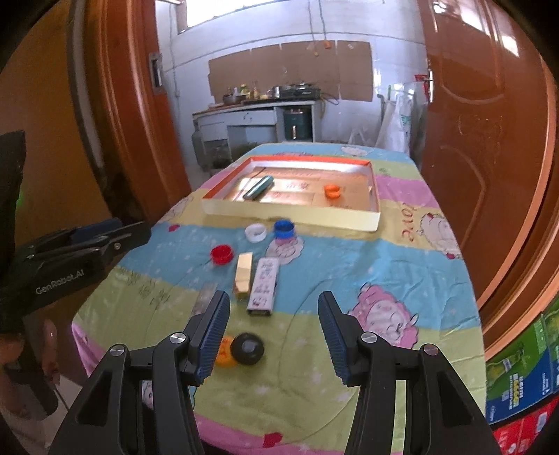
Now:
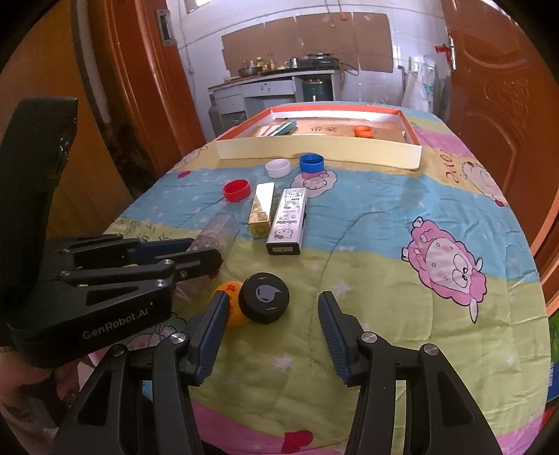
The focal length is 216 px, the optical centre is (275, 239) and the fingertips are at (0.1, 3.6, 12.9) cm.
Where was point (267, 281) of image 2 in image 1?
[249, 338]
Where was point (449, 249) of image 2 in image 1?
[388, 309]
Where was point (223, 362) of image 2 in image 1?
[221, 391]
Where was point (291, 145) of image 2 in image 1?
[267, 210]
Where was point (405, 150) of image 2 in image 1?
[364, 217]
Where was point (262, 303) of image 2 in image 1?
[246, 352]
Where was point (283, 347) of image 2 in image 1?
[261, 381]
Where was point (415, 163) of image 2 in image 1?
[373, 227]
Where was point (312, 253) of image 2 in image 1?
[280, 315]
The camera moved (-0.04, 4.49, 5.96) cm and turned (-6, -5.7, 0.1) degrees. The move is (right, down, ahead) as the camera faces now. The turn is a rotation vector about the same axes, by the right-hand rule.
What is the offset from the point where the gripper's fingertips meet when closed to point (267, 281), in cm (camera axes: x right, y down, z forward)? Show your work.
Match in image 1: (249, 338)
Lens distortion: too large to triangulate
Depth by eye ≈ 12.7 cm
Right of the camera = (x − centre x) × depth ÷ focal length = (267 − 275) × 12.7 ÷ 216 = -0.5 cm
Down from the camera = (y − centre y) × depth ÷ focal length = (281 − 239) × 12.7 ÷ 216 = 2.5 cm
Offset = (right, down, depth) − fingertips = (-0.5, 2.5, 12.7) − (0.1, 3.6, 12.9) = (-0.6, -1.1, -0.2) cm
Would closing now pinch that exact spot? maybe
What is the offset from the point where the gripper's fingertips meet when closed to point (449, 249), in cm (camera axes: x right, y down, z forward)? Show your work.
Match in image 1: (388, 309)
Lens distortion: too large to triangulate
Depth by eye ≈ 13.2 cm
Right of the camera ≈ 14.0 cm
Down from the camera ≈ 0.8 cm
Offset = (right, down, depth) − fingertips = (14.0, 0.8, 13.2) − (0.1, 3.6, 12.9) = (13.9, -2.8, 0.3) cm
Would closing now pinch that exact spot? no
